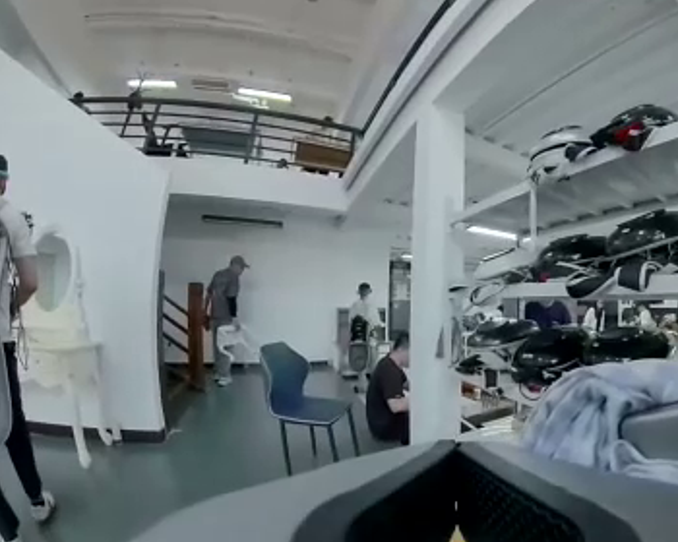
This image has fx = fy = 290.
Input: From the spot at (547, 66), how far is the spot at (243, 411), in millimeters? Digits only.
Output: 3729
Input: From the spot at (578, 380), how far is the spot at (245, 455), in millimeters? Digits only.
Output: 2312
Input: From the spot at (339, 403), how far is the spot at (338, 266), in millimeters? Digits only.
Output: 3186
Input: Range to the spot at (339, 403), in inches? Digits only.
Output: 72.1
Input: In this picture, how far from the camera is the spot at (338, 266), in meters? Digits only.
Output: 4.879
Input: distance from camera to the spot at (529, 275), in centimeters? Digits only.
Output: 94.9
